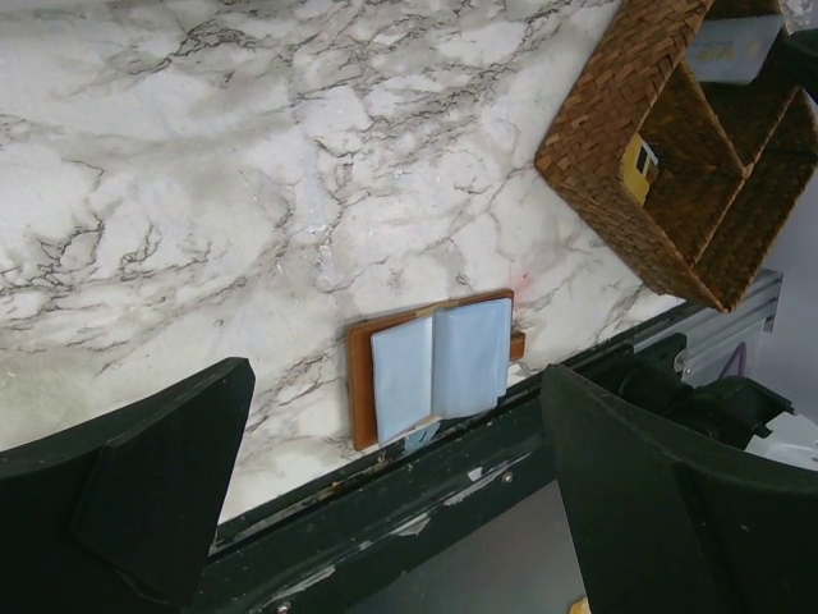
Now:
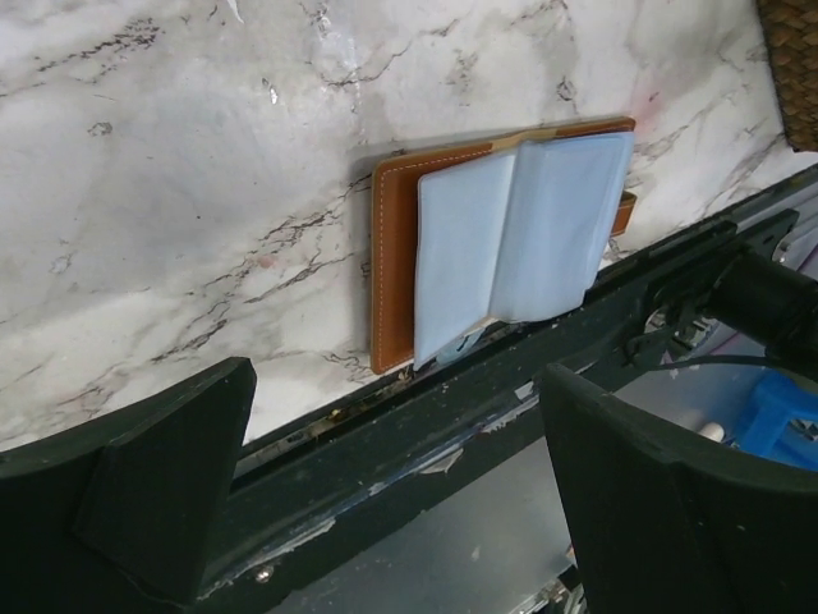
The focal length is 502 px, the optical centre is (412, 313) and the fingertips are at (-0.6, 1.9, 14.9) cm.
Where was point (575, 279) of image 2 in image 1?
[487, 388]
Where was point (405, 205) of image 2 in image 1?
[366, 349]
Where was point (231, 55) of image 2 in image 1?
[277, 286]
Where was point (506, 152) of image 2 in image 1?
[426, 316]
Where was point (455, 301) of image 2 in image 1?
[404, 404]
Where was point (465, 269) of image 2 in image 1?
[408, 384]
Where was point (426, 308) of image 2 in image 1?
[383, 408]
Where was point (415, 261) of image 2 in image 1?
[373, 380]
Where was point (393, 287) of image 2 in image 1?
[362, 395]
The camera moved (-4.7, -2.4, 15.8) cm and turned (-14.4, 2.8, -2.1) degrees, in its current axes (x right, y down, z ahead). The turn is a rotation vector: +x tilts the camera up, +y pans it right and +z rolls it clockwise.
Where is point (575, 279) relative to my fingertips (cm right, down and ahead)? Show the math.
Match in image 1: (487, 388)
Lens distortion: small
Without the rotation = (487, 388) rotated by (14.4, -2.8, 2.1) degrees = (461, 263)
Parallax in x = 461 - 575 = -114 px
Pixels from centre = 461 - 412 = 49 px
Depth = (focal length * move right - pixels from centre * move ahead) / parallax = (502 * (-4.7) - 49 * 15.8) / (-114) = (-2359.4 - 774.2) / (-114) = -3133.6 / (-114) = 27.5 cm
Right of the camera = (x - centre x) * depth / focal length = (575 - 412) * 27.5 / 502 = 8.9 cm
Down from the camera = (y - centre y) * depth / focal length = (279 - 313) * 27.5 / 502 = -1.9 cm
Offset = (right, down, depth) - fingertips = (8.9, -1.9, 27.5) - (-0.6, 1.9, 14.9) = (9.5, -3.8, 12.6) cm
Would the fingertips close on that exact spot? no
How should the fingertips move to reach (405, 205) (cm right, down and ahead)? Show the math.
Match in image 1: (366, 349)
Lens distortion: small
Without the rotation = (366, 349) rotated by (14.4, -2.8, 2.1) degrees = (341, 219)
Parallax in x = 341 - 405 = -64 px
Pixels from centre = 341 - 412 = -71 px
Depth = (focal length * move right - pixels from centre * move ahead) / parallax = (502 * (-4.7) - (-71) * 15.8) / (-64) = (-2359.4 - (-1121.8)) / (-64) = -1237.6 / (-64) = 19.3 cm
Right of the camera = (x - centre x) * depth / focal length = (405 - 412) * 19.3 / 502 = -0.3 cm
Down from the camera = (y - centre y) * depth / focal length = (205 - 313) * 19.3 / 502 = -4.2 cm
Offset = (right, down, depth) - fingertips = (-0.3, -4.2, 19.3) - (-0.6, 1.9, 14.9) = (0.3, -6.1, 4.4) cm
Would the fingertips close on that exact spot? no
